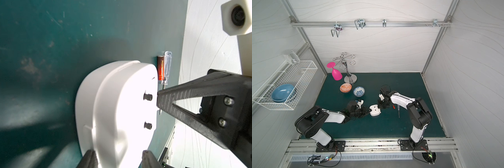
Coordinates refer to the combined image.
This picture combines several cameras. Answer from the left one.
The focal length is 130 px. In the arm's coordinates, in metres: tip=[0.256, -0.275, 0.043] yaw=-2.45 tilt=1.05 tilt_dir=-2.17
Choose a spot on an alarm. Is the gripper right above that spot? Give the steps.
Alarm: pixel (116, 122)
Going straight down, the gripper lands at: (119, 158)
Error right in the picture ~ -0.006 m
Error up in the picture ~ 0.031 m
Picture right, in the arm's axes = (cos(yaw), sin(yaw)) = (cos(-2.45), sin(-2.45)) = (-0.770, -0.638)
Picture up, in the arm's axes = (-sin(yaw), cos(yaw)) = (0.638, -0.770)
Move = error right * picture right + error up * picture up = -0.006 * (-0.770, -0.638) + 0.031 * (0.638, -0.770) = (0.024, -0.020) m
Target = tip + move = (0.256, -0.275) + (0.024, -0.020) = (0.280, -0.295) m
Distance to move = sqrt(0.024**2 + (-0.020)**2) = 0.031 m
Lined up (within 0.02 m)? 0.031 >= 0.02, so no
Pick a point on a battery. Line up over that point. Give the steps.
Battery: pixel (161, 68)
Going straight down, the gripper lands at: (119, 158)
Error right in the picture ~ 0.205 m
Error up in the picture ~ 0.037 m
Picture right, in the arm's axes = (cos(yaw), sin(yaw)) = (cos(-2.45), sin(-2.45)) = (-0.770, -0.638)
Picture up, in the arm's axes = (-sin(yaw), cos(yaw)) = (0.638, -0.770)
Move = error right * picture right + error up * picture up = 0.205 * (-0.770, -0.638) + 0.037 * (0.638, -0.770) = (-0.134, -0.159) m
Target = tip + move = (0.256, -0.275) + (-0.134, -0.159) = (0.122, -0.434) m
Distance to move = sqrt((-0.134)**2 + (-0.159)**2) = 0.208 m
Lined up already (within 0.02 m)? 0.208 >= 0.02, so no
